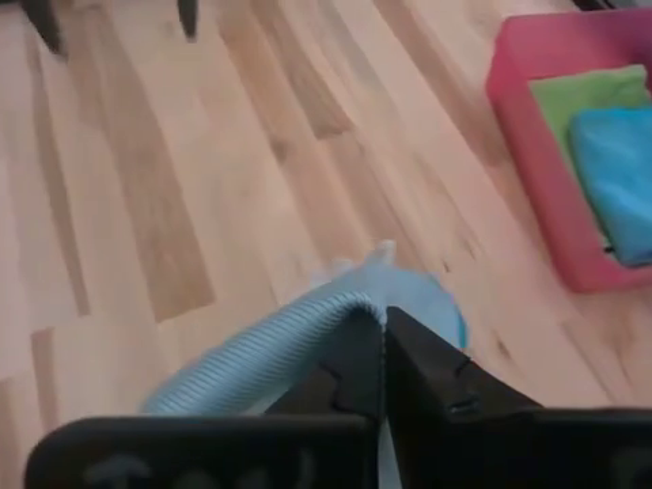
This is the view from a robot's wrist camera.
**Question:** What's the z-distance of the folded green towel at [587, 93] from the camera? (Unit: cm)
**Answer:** Approx. 41.2 cm.

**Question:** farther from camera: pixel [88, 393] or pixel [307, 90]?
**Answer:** Pixel [307, 90].

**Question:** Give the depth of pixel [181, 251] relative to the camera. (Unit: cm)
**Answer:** Approx. 35.7 cm.

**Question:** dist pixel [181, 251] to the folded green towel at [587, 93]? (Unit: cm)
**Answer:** Approx. 39.8 cm.

